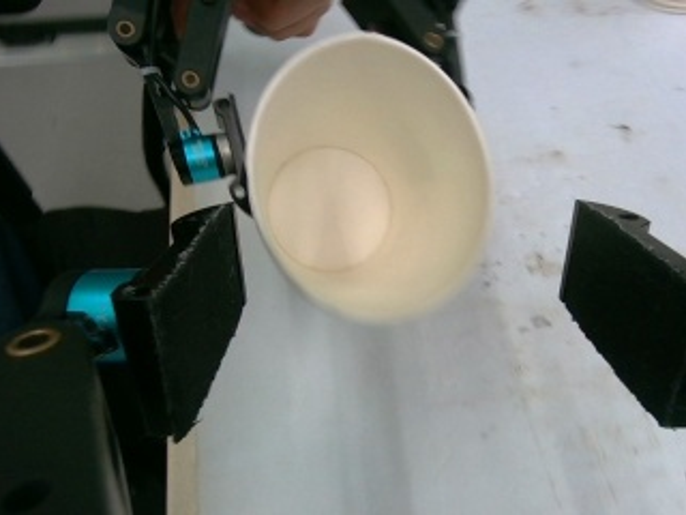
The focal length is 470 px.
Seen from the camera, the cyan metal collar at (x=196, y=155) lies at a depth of 14.9 centimeters.
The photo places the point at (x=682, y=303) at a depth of 7.2 centimeters.
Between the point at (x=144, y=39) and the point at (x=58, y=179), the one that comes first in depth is the point at (x=144, y=39).
